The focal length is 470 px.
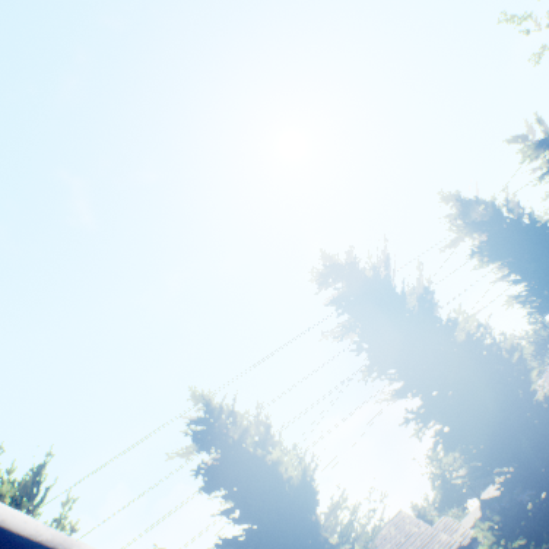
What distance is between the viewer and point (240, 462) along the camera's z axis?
10.5 metres

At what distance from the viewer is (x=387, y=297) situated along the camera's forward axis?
1326 centimetres

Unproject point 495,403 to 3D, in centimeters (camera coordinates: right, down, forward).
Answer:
(537, 313, 1039)

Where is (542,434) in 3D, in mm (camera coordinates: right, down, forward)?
(6407, 3821, 10054)

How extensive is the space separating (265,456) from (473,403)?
522cm

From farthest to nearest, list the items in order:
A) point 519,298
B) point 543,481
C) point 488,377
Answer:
point 519,298 → point 488,377 → point 543,481

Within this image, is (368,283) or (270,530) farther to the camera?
(368,283)

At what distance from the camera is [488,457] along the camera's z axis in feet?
34.6

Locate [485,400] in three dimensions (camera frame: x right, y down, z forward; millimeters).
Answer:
(5011, 2994, 10203)

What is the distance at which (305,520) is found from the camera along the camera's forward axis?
9.80 metres

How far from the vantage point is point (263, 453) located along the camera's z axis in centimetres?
1005

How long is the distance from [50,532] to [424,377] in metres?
11.0

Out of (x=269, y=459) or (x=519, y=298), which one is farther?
(x=519, y=298)

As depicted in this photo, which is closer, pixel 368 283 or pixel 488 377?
pixel 488 377

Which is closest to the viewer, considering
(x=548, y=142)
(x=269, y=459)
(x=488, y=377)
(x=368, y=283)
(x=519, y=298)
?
(x=269, y=459)

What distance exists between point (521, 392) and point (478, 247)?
545 centimetres

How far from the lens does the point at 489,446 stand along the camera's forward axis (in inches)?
409

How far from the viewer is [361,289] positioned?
1290cm

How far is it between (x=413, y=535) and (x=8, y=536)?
3324cm

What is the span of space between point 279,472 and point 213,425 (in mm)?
2249

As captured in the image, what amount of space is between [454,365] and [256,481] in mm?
5836

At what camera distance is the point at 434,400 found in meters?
11.7

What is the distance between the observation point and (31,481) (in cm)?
1172
